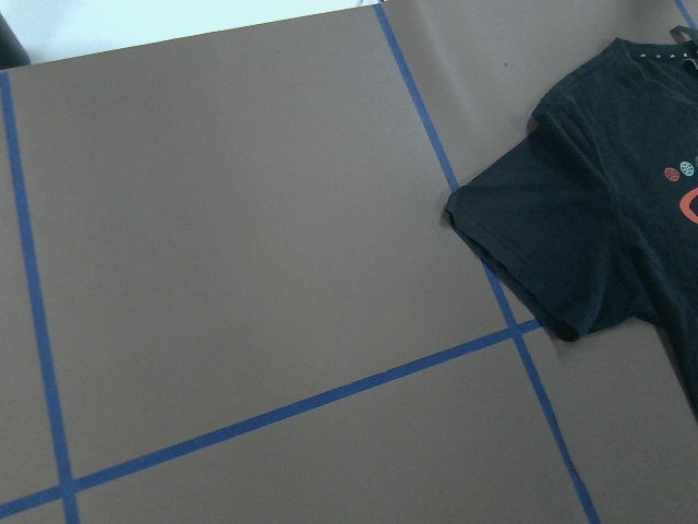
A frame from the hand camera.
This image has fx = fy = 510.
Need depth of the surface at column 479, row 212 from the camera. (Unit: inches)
about 20.3 inches
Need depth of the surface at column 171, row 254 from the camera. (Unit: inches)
about 18.2 inches
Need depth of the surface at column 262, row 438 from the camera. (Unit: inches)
about 16.7 inches
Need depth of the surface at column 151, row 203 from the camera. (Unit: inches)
about 18.7 inches
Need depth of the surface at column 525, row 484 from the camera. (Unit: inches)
about 17.4 inches
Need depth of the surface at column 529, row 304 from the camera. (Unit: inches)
about 19.4 inches
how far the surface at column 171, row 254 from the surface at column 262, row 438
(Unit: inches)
about 7.2 inches
